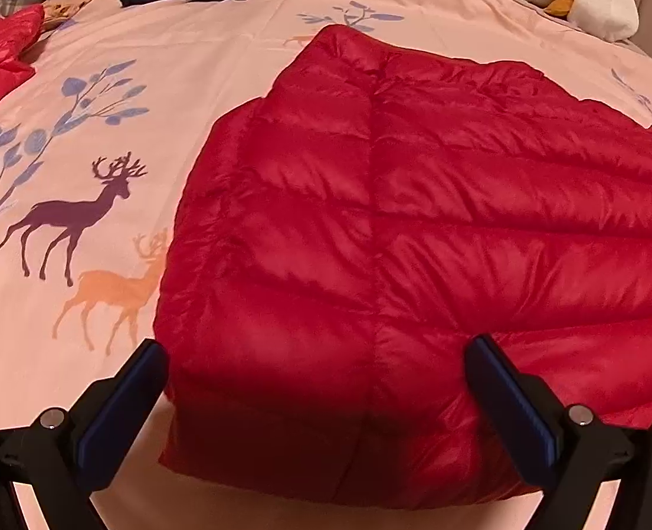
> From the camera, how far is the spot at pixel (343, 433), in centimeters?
9.1
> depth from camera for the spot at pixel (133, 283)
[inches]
6.4
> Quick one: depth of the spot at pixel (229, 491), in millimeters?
113
